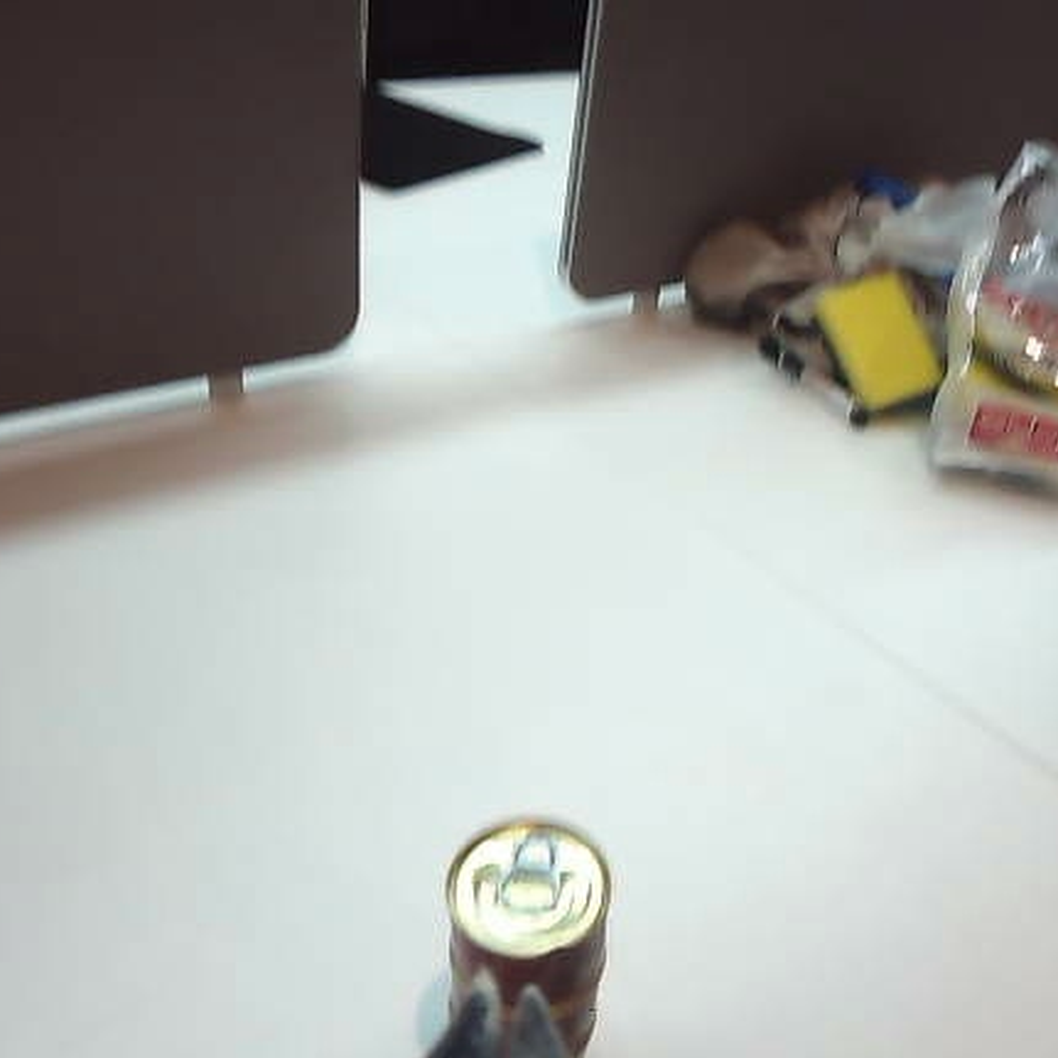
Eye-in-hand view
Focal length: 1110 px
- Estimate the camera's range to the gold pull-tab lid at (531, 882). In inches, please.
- roughly 14.4 in
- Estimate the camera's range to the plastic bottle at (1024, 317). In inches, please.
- roughly 33.7 in
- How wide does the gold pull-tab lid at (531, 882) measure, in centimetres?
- roughly 5.2 cm
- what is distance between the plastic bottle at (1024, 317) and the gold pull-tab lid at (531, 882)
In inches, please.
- roughly 26.5 in
